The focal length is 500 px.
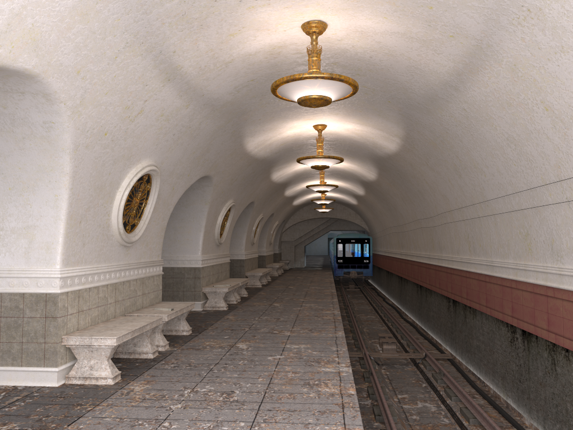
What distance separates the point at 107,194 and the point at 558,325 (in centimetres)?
567

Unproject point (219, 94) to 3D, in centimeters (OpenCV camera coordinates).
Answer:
(-95, -171, 702)

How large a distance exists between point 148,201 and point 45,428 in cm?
391

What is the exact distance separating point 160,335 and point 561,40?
5.93 m

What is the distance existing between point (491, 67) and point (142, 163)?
4444 millimetres

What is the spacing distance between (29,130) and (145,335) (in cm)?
304

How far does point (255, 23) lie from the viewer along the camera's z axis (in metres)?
5.47

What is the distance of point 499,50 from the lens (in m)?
4.87

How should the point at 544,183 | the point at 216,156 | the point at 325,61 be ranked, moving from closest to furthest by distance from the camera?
the point at 544,183 < the point at 325,61 < the point at 216,156

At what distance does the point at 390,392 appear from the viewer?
8774 mm

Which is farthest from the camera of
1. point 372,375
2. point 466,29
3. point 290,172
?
point 290,172

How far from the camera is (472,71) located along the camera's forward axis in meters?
5.58

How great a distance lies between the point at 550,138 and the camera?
5.22m

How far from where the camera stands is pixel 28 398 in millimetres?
4793

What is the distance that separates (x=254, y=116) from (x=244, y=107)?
2.33 ft

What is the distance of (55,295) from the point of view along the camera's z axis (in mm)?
5285

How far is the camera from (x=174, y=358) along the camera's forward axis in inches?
257

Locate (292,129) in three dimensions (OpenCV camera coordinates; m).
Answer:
(0.14, -1.83, 10.56)

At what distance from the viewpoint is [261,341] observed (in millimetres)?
7598

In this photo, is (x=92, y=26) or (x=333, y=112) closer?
(x=92, y=26)

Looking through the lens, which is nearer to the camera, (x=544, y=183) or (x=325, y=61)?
(x=544, y=183)

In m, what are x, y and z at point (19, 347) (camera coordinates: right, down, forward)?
(-2.84, 1.41, 5.28)

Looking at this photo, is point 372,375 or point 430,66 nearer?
point 430,66
